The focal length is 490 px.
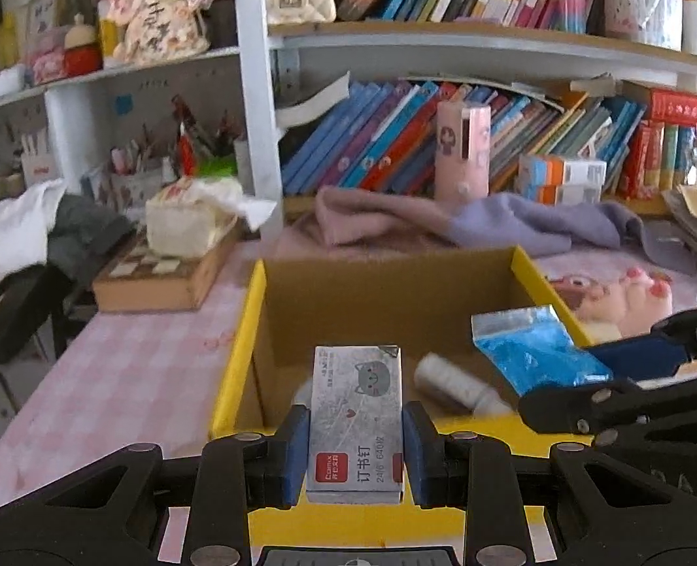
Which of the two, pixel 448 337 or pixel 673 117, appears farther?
pixel 673 117

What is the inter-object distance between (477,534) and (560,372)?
12.2 cm

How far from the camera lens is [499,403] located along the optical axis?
368 millimetres

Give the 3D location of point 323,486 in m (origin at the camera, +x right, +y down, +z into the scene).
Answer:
(-0.007, 0.058, 0.130)

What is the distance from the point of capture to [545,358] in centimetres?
17.6

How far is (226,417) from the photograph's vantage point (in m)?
0.252

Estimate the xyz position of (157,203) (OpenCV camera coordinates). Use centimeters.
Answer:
(-23.7, -9.9, 57.0)

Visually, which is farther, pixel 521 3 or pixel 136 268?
pixel 521 3

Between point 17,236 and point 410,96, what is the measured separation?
654mm

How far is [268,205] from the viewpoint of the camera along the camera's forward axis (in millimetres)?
629

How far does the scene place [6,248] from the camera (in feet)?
2.004

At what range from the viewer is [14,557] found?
0.164 ft

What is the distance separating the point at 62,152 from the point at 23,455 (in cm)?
62.6

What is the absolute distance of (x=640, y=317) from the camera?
43.6 centimetres

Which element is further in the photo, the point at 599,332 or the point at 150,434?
the point at 599,332

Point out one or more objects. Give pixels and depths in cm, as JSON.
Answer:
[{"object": "wooden case", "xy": [175, 264], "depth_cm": 58.7}, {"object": "purple cloth", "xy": [489, 225], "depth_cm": 63.7}, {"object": "small white bottle", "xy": [450, 382], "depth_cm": 39.6}, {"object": "pink checked tablecloth", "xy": [110, 368], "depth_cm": 47.8}, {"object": "yellow cardboard box", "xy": [234, 368], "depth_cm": 29.2}]

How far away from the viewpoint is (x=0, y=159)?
98.6cm

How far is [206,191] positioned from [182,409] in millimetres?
268
